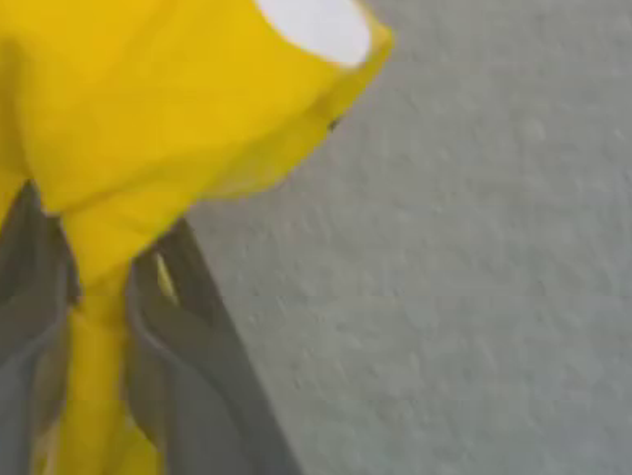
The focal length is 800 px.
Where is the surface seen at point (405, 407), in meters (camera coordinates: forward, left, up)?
(0.169, -0.015, -0.031)

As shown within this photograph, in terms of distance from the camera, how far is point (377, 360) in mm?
170

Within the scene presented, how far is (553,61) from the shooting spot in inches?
7.82

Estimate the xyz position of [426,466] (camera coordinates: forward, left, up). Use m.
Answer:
(0.167, -0.019, -0.041)

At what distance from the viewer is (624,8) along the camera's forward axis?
0.207 metres

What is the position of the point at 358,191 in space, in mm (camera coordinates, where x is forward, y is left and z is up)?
(179, -8, 10)

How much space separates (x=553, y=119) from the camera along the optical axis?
0.194 metres

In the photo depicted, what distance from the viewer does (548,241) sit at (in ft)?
0.607

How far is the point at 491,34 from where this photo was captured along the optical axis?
0.649 ft

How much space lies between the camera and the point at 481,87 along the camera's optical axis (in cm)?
19.3

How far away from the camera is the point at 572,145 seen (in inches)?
7.59

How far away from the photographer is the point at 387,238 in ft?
0.581
